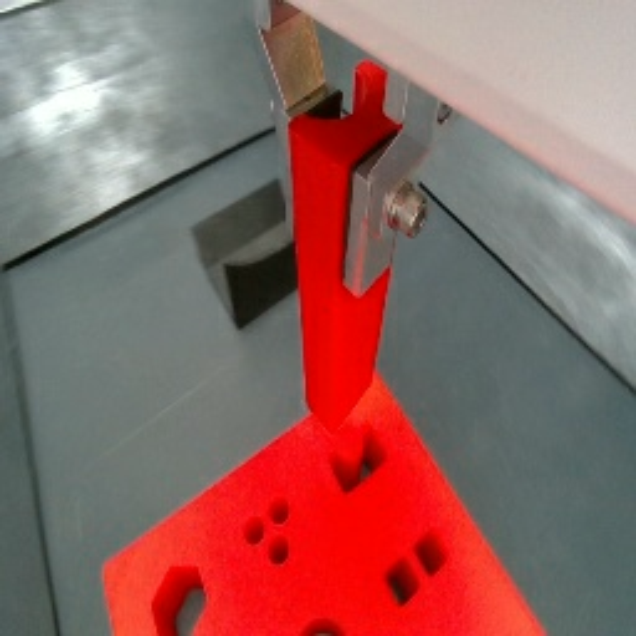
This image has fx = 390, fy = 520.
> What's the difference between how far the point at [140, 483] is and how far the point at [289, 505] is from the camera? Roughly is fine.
0.06 m
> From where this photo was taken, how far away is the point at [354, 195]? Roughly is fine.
0.12 m
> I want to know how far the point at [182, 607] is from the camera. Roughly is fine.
0.28 m
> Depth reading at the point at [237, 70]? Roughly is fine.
0.57 m
